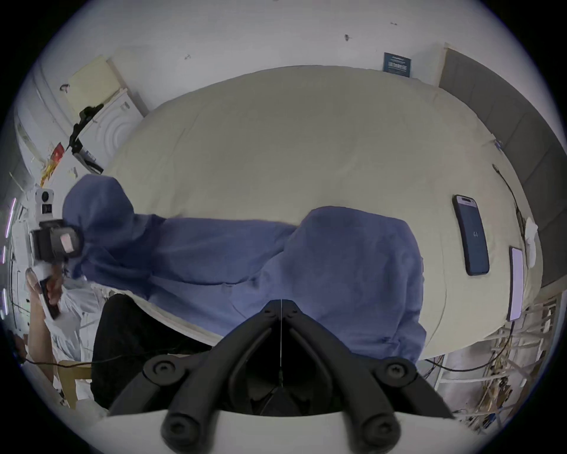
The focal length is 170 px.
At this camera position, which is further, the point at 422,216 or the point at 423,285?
the point at 422,216

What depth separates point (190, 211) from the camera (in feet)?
0.918

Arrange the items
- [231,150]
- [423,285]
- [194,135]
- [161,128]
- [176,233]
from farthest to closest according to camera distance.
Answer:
1. [161,128]
2. [194,135]
3. [231,150]
4. [176,233]
5. [423,285]

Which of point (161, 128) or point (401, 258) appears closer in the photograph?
point (401, 258)

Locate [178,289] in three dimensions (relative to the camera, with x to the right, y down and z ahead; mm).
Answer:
(-167, 99, 220)

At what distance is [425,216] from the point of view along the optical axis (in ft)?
0.664

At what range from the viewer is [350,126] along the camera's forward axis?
0.305 meters

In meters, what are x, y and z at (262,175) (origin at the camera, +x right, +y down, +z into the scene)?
(-0.037, -0.091, 0.283)

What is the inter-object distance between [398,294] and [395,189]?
163mm

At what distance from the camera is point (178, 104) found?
2.185ft

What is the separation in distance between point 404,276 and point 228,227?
25.7 centimetres

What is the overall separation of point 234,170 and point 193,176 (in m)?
0.102

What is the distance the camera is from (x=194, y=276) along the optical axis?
0.225 meters

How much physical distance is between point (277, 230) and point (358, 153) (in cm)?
20.7

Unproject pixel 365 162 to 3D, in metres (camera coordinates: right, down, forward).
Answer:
(0.144, -0.115, 0.260)

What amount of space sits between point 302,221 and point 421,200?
205 mm

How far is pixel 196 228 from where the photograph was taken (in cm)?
25.4

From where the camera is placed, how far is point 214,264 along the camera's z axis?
0.226 meters

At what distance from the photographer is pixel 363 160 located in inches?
10.29

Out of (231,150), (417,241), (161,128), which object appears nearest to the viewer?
(417,241)

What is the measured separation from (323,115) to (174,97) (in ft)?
4.306

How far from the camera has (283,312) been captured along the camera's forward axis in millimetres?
84

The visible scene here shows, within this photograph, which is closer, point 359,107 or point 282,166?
point 282,166
